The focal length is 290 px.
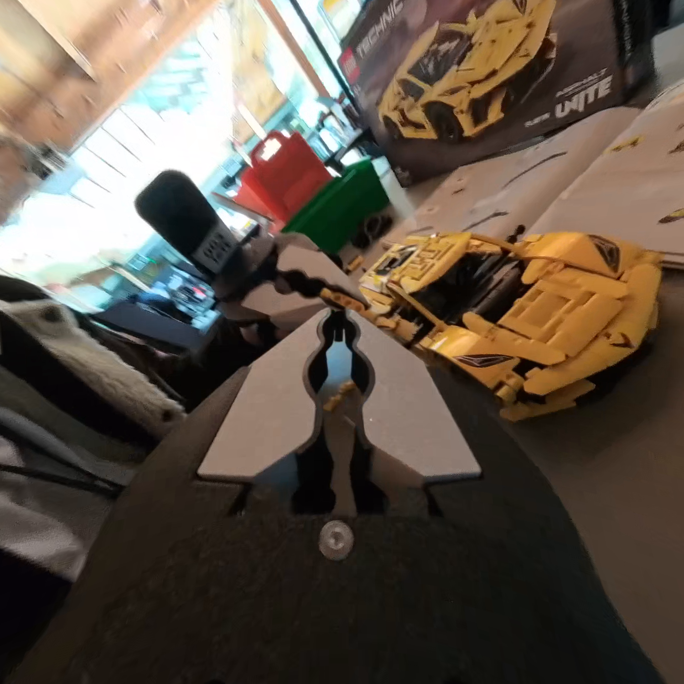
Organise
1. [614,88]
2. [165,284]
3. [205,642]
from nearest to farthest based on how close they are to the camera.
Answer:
[205,642] < [614,88] < [165,284]

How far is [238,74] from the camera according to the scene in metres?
4.719

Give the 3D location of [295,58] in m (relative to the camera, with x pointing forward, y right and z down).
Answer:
(4.333, -0.697, -4.279)

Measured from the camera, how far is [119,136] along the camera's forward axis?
4353mm

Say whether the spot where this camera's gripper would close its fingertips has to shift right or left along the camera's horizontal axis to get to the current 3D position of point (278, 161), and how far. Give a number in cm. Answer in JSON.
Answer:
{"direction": "left", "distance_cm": 23.7}

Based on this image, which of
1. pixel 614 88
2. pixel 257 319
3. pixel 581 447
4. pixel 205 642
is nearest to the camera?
pixel 205 642

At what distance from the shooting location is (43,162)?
340.4 centimetres

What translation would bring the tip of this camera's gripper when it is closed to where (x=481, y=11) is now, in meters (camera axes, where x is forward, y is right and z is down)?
(0.188, 0.167, -0.377)

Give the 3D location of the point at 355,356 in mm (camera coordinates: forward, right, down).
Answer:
(104, 5, 5)

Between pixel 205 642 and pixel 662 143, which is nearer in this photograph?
pixel 205 642

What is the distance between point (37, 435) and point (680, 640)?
398 millimetres

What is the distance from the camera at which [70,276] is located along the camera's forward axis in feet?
15.787

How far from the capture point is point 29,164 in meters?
3.450

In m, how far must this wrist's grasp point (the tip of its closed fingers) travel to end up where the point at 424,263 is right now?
0.129

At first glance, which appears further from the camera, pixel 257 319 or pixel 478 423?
pixel 257 319

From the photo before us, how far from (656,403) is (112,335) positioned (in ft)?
1.668

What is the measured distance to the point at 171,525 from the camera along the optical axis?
55 millimetres

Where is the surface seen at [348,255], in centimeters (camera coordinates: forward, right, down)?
(60.2, 1.4, -18.0)

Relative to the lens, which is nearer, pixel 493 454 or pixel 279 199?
pixel 493 454

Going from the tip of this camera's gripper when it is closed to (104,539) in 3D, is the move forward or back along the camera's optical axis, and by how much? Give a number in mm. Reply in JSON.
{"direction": "back", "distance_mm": 99}

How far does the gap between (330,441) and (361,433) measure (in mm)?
220

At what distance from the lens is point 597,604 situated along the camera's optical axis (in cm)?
4.6

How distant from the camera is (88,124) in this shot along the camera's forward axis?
371.8cm

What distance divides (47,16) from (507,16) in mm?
5043

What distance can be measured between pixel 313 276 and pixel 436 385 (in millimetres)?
134

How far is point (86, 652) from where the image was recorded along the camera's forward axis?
0.126ft

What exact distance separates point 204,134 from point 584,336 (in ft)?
21.061
